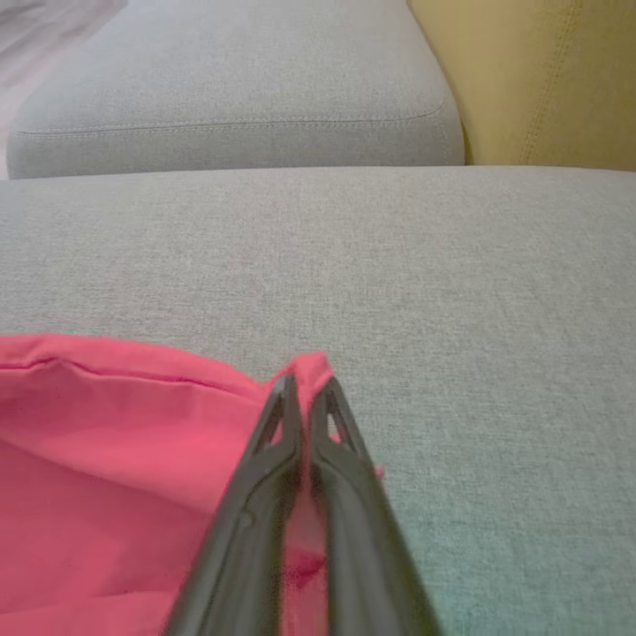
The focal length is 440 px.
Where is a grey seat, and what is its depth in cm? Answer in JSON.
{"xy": [211, 85], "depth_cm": 49.1}
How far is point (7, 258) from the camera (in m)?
0.25
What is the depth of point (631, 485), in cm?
15.5
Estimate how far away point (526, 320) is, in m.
0.21
